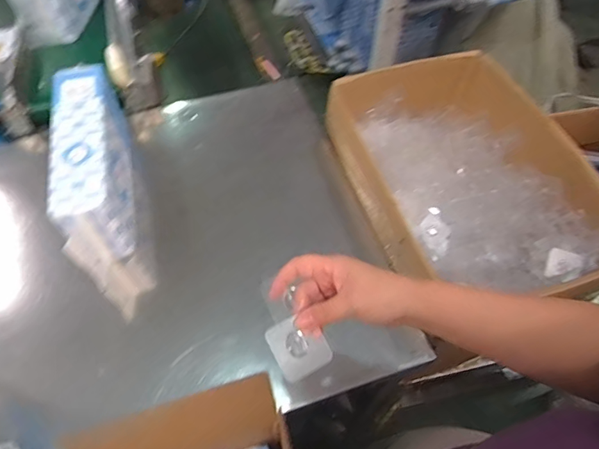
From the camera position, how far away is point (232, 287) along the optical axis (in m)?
0.813

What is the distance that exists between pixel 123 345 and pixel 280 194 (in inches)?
16.49

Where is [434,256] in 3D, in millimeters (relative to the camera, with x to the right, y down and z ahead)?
(263, 63, 888)

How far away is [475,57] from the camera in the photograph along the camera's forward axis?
96.6cm

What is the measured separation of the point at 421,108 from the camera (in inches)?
41.52

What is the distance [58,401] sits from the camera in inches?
27.60

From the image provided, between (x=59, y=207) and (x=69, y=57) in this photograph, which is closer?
(x=59, y=207)

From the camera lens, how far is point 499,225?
2.999 feet

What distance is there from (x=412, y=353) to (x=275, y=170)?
1.507ft

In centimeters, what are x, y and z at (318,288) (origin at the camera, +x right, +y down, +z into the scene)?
(2.0, 6.7, 47.0)

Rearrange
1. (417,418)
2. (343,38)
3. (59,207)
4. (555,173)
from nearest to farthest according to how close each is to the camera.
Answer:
(59,207) → (555,173) → (417,418) → (343,38)

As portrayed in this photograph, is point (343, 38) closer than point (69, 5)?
No

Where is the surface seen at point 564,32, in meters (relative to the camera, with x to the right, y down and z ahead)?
(0.863, -0.626, 1.487)

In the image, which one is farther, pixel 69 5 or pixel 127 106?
pixel 69 5

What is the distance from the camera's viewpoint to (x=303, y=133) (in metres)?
1.029

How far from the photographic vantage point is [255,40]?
2187 millimetres

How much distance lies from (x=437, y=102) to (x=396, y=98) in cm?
9.3

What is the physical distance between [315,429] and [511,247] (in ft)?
2.850

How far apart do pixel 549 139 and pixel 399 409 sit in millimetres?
917

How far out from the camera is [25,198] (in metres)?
0.891

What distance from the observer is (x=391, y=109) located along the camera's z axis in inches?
42.09

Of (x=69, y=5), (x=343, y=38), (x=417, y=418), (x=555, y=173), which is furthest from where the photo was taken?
(x=343, y=38)

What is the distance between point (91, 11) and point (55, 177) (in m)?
0.711
